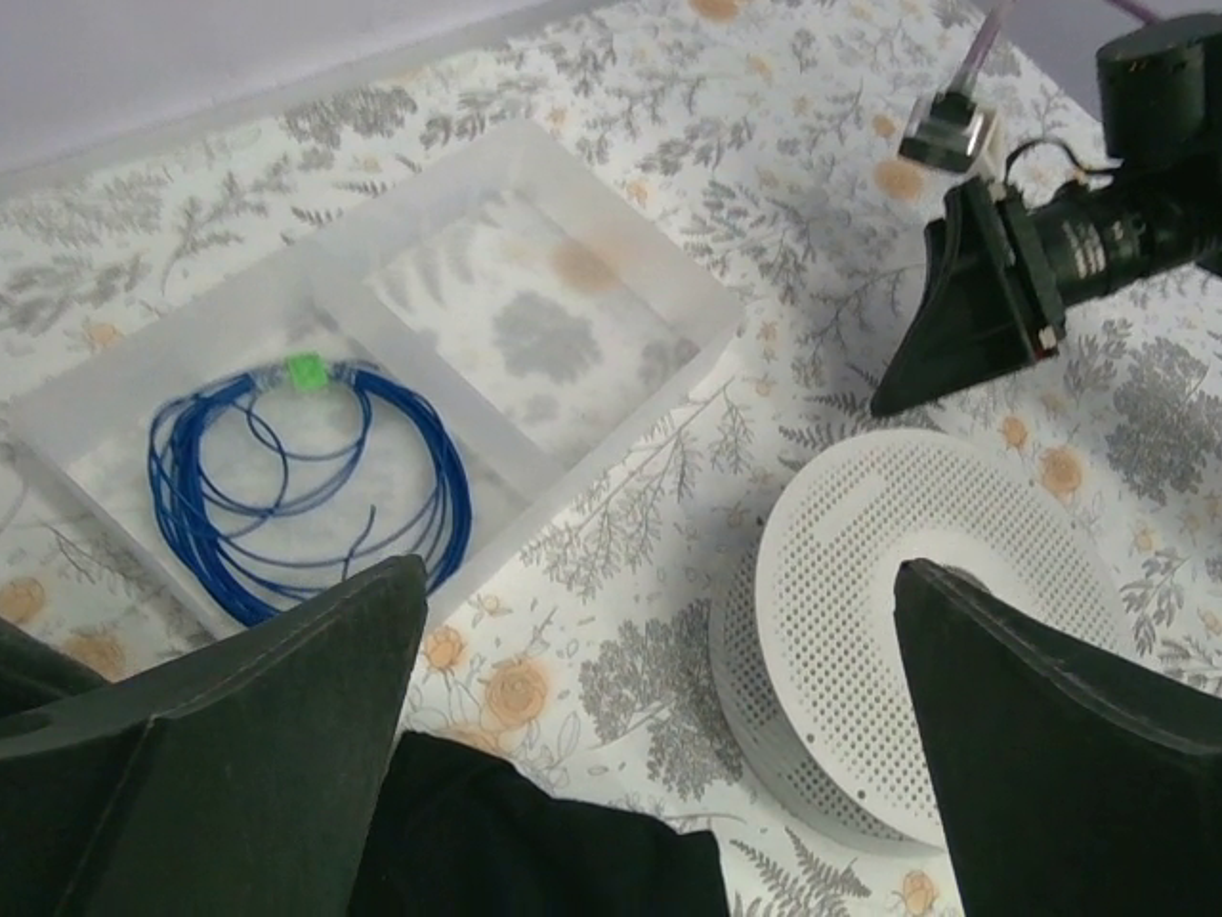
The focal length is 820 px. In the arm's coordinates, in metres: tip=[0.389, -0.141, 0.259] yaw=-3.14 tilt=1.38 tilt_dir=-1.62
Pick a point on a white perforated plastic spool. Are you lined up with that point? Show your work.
White perforated plastic spool: pixel (902, 497)
Where the gripper would land if it went straight down: (521, 769)
Gap right in the picture ≈ 0.168 m
Gap up in the picture ≈ 0.126 m
Picture right, in the arm's axes = (cos(yaw), sin(yaw)) = (cos(-3.14), sin(-3.14)) = (-1.000, -0.002)
Picture up, in the arm's axes = (-sin(yaw), cos(yaw)) = (0.002, -1.000)
Move = gap right × picture right + gap up × picture up = 0.168 × (-1.000, -0.002) + 0.126 × (0.002, -1.000) = (-0.168, -0.126) m
Target = tip + move = (0.389, -0.141) + (-0.168, -0.126) = (0.221, -0.267) m
Length of the move = √((-0.168)² + (-0.126)²) = 0.210 m
Lined up (within 0.02 m)? 0.210 ≥ 0.02, so no
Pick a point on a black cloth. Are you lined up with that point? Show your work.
Black cloth: pixel (480, 849)
Where the gripper would land if it went straight down: (521, 769)
Gap right in the picture ≈ -0.014 m
Gap up in the picture ≈ -0.032 m
Picture right, in the arm's axes = (cos(yaw), sin(yaw)) = (cos(-3.14), sin(-3.14)) = (-1.000, -0.002)
Picture up, in the arm's axes = (-sin(yaw), cos(yaw)) = (0.002, -1.000)
Move = gap right × picture right + gap up × picture up = -0.014 × (-1.000, -0.002) + (-0.032) × (0.002, -1.000) = (0.014, 0.032) m
Target = tip + move = (0.389, -0.141) + (0.014, 0.032) = (0.403, -0.109) m
Length of the move = √(0.014² + 0.032²) = 0.035 m
Lined up (within 0.02 m)? 0.035 ≥ 0.02, so no
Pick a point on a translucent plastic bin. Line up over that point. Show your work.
Translucent plastic bin: pixel (491, 281)
Where the gripper would land if it went straight down: (521, 769)
Gap right in the picture ≈ -0.041 m
Gap up in the picture ≈ 0.263 m
Picture right, in the arm's axes = (cos(yaw), sin(yaw)) = (cos(-3.14), sin(-3.14)) = (-1.000, -0.002)
Picture up, in the arm's axes = (-sin(yaw), cos(yaw)) = (0.002, -1.000)
Move = gap right × picture right + gap up × picture up = -0.041 × (-1.000, -0.002) + 0.263 × (0.002, -1.000) = (0.042, -0.263) m
Target = tip + move = (0.389, -0.141) + (0.042, -0.263) = (0.431, -0.404) m
Length of the move = √(0.042² + (-0.263)²) = 0.266 m
Already lined up (within 0.02 m)? 0.266 ≥ 0.02, so no
